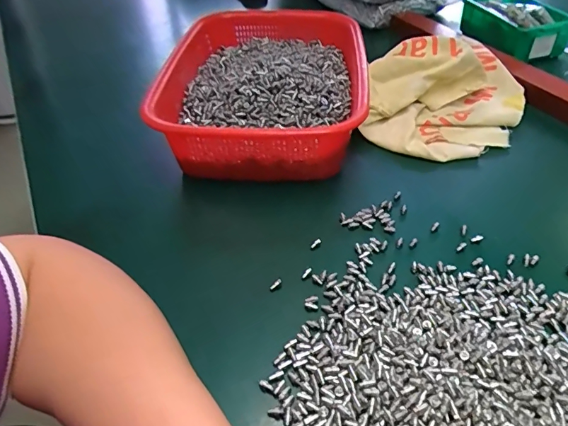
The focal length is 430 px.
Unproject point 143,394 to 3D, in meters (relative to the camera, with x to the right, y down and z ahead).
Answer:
(-0.065, 0.085, 0.207)

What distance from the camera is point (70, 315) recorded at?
24.2 centimetres

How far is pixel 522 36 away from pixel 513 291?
0.416 m

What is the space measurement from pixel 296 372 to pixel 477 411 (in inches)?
4.36

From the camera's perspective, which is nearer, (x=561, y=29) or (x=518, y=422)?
(x=518, y=422)

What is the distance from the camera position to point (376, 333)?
28.7 centimetres

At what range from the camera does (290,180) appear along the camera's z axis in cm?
41.6

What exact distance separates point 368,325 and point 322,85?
0.267 metres

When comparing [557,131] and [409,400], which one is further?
[557,131]

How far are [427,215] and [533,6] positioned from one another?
43.6 cm

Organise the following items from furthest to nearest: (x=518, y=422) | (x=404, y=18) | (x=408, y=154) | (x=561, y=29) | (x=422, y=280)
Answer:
1. (x=404, y=18)
2. (x=561, y=29)
3. (x=408, y=154)
4. (x=422, y=280)
5. (x=518, y=422)

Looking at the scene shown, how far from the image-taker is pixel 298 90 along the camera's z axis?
436mm

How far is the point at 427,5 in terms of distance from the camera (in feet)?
2.332

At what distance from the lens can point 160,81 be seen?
1.431ft

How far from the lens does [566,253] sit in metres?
0.330

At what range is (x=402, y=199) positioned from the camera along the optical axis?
0.392 metres

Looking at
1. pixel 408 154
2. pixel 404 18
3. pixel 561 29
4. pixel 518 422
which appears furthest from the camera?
pixel 404 18

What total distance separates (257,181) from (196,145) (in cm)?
6.9

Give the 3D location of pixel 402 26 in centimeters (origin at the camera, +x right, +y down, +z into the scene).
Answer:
(20.5, -32.3, 72.3)

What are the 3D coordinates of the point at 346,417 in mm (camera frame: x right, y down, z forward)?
(37, 120, 249)

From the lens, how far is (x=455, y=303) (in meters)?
0.304

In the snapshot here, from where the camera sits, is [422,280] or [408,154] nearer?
[422,280]

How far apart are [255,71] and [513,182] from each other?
0.283 metres
